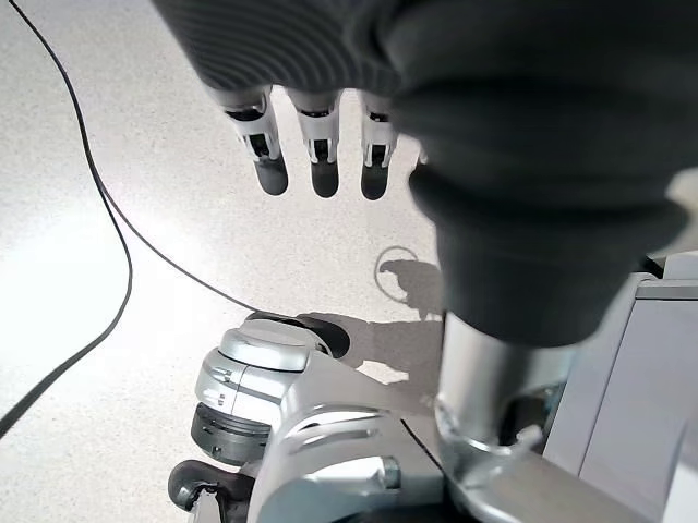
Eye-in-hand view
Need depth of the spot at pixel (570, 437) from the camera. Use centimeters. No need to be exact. 59 centimeters
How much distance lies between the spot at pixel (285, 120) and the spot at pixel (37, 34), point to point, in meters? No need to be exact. 0.45 meters
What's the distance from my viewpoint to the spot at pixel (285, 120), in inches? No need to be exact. 27 inches
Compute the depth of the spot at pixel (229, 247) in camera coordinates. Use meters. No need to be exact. 0.63 meters
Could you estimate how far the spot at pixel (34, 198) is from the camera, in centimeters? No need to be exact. 56 centimeters
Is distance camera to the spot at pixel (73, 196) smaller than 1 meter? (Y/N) Y
